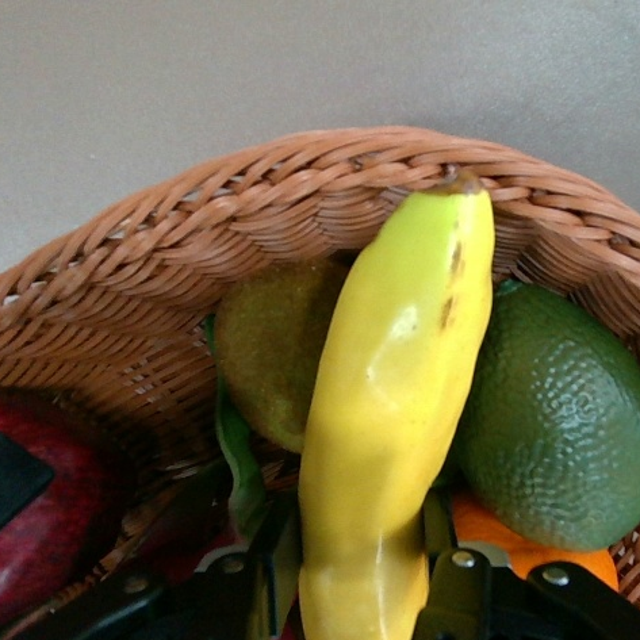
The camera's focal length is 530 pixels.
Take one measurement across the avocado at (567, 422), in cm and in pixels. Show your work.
Real size ≈ 6.8 cm
Edge pixels: (533, 541), (597, 321)
Size in the image = √((597 - 533)² + (541 - 321)²) = 229 px
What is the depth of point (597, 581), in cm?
10.6
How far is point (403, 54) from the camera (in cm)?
18.8
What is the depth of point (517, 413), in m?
0.145
